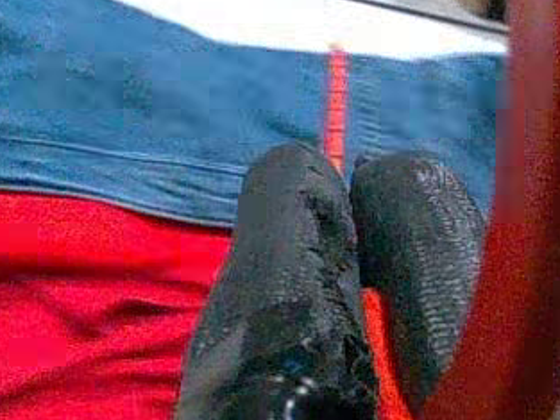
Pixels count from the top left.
- Tell me by how much the point at column 126, row 136 is farther from the camera than the point at column 376, row 388. I need it in inches.
= 11.9
- distance from camera to the point at column 110, row 217 (inches)?
= 13.1
- distance from the point at column 197, row 47 to the point at column 126, row 136 (inches)?
= 4.5
- Is the point at column 197, row 47 out past 13 inches from the camera?
= Yep.
- Between the point at column 110, row 217 and the point at column 544, row 392, how far is it (inches)?
= 11.6
- What's the distance from my viewpoint to the point at column 544, row 392 (inches)?
= 2.2
- How far does the point at column 360, row 252 lie from the point of view of this shot (inches)?
= 3.0
- How much distance separates the camera from the point at column 68, row 136 (inches)?
= 13.8
